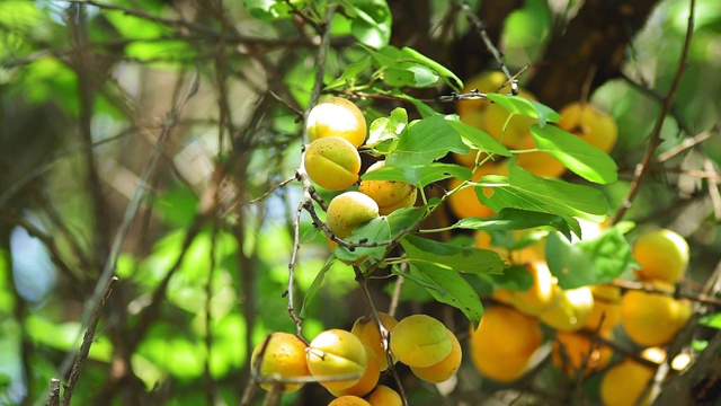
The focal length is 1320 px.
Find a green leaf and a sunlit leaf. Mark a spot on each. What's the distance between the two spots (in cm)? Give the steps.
Green leaf: at (543, 196), depth ≈ 64.6 cm
Sunlit leaf: at (576, 153), depth ≈ 68.3 cm
Gap in the image plane ≈ 3.1 cm
Depth gap = 68.3 - 64.6 = 3.7 cm
Distance = √(gap in the image plane² + depth gap²) = √(3.1² + 3.7²) = 4.8 cm
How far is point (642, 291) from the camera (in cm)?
91.5
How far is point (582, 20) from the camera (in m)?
1.025
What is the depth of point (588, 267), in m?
0.788
